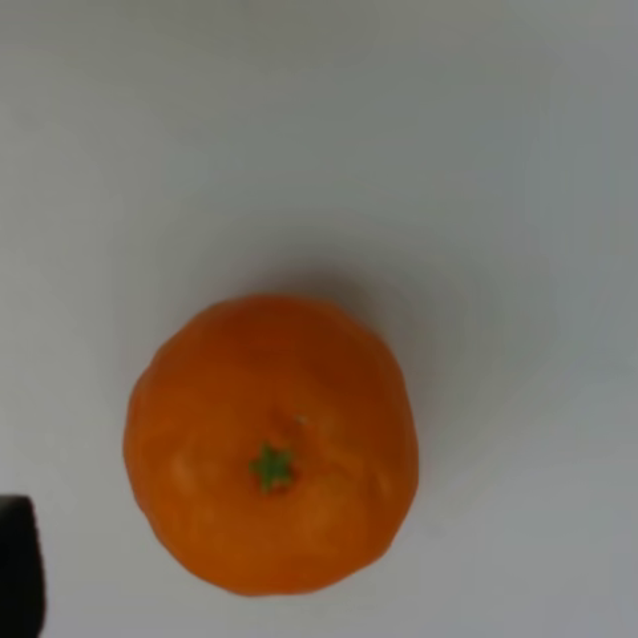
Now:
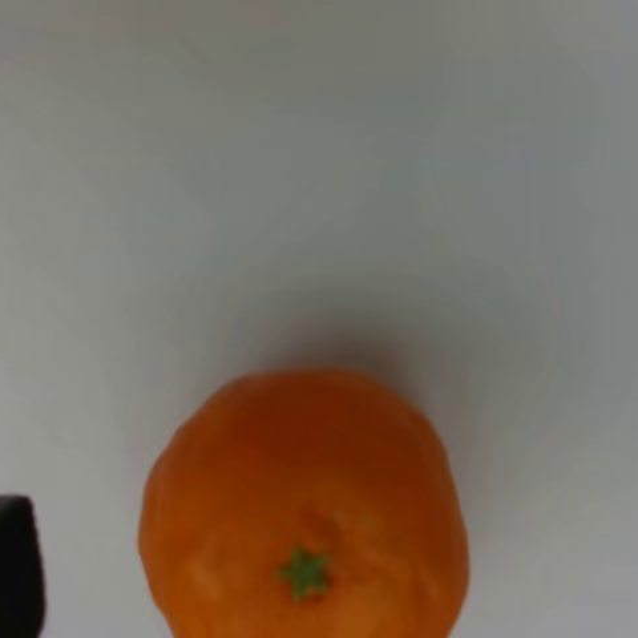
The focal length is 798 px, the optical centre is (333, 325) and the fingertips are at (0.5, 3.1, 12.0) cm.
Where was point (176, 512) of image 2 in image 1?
[157, 417]
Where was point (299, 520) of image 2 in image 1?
[268, 422]
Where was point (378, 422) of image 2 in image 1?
[340, 340]
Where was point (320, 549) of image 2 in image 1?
[286, 447]
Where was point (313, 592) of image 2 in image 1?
[278, 484]
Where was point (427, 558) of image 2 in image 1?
[380, 458]
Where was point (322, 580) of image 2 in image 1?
[287, 473]
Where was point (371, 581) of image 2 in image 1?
[330, 475]
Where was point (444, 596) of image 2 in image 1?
[395, 490]
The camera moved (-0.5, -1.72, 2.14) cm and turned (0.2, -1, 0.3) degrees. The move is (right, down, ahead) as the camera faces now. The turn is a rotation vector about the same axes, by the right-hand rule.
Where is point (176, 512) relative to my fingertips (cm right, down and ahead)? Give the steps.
Same point in image 1: (157, 417)
Lens distortion: small
Corrected for the turn = (157, 417) rotated by (-0.2, 1, -0.3) degrees = (172, 420)
Disparity in y = 420 - 512 = -92 px
Pixels from centre = 420 - 325 = 95 px
Depth = (focal length * move down - pixels from centre * move ahead) / disparity = (798 * (-1.72) - 95 * 2.14) / (-92) = (-1372.56 - 203.3) / (-92) = -1575.86 / (-92) = 17.1 cm
Right of the camera = (x - centre x) * depth / focal length = (176 - 333) * 17.1 / 798 = -3.4 cm
Down from the camera = (y - centre y) * depth / focal length = (512 - 325) * 17.1 / 798 = 4.0 cm
From the fingertips = (right, down, depth) - fingertips = (-3.4, 4.0, 17.1) - (0.5, 3.1, 12.0) = (-3.9, 0.9, 5.1) cm
Would the fingertips close on that exact spot? no
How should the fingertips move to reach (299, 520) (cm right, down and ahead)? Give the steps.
Same point in image 1: (268, 422)
Lens distortion: small
Corrected for the turn = (268, 422) rotated by (-0.2, 1, -0.3) degrees = (282, 425)
Disparity in y = 425 - 520 = -95 px
Pixels from centre = 425 - 325 = 100 px
Depth = (focal length * move down - pixels from centre * move ahead) / disparity = (798 * (-1.72) - 100 * 2.14) / (-95) = (-1372.56 - 214) / (-95) = -1586.56 / (-95) = 16.7 cm
Right of the camera = (x - centre x) * depth / focal length = (299 - 333) * 16.7 / 798 = -0.7 cm
Down from the camera = (y - centre y) * depth / focal length = (520 - 325) * 16.7 / 798 = 4.1 cm
From the fingertips = (right, down, depth) - fingertips = (-0.7, 4.1, 16.7) - (0.5, 3.1, 12.0) = (-1.2, 1.0, 4.7) cm
Would the fingertips close on that exact spot? no
